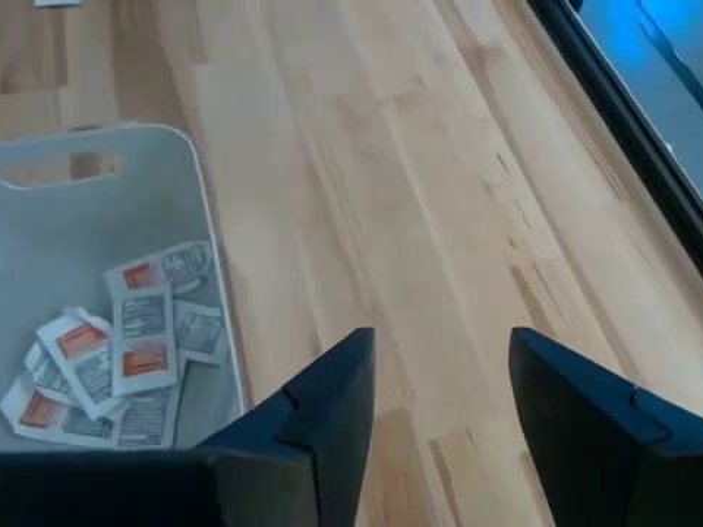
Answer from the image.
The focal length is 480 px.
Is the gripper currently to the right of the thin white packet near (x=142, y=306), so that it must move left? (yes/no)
Yes

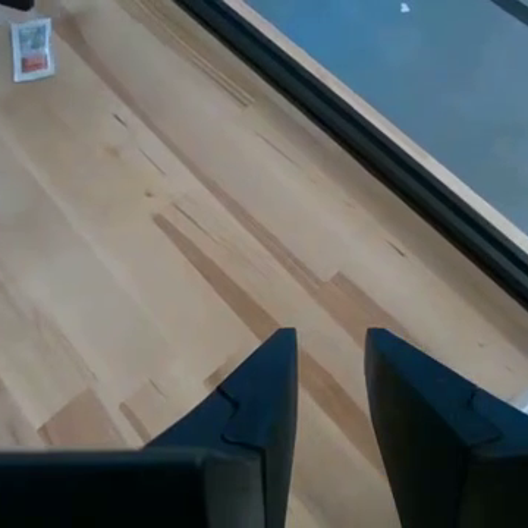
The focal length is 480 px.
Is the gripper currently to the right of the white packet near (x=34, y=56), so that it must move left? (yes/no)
Yes

